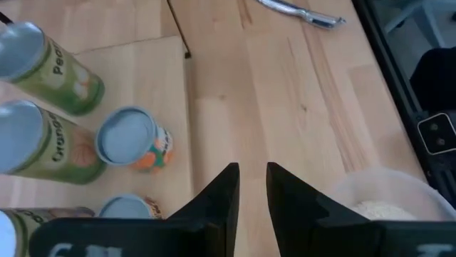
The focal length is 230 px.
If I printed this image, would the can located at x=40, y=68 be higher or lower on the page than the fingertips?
In the image, the can located at x=40, y=68 appears higher than the fingertips.

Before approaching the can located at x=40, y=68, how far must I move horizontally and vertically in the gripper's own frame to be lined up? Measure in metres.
The gripper should go 0.201 metres to the left and 0.036 metres up.

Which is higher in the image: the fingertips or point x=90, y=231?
The fingertips are higher in the image.

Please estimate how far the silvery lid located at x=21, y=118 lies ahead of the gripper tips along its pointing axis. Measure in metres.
It's 0.102 metres.

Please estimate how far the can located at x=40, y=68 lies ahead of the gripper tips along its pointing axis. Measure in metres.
It's 0.139 metres.

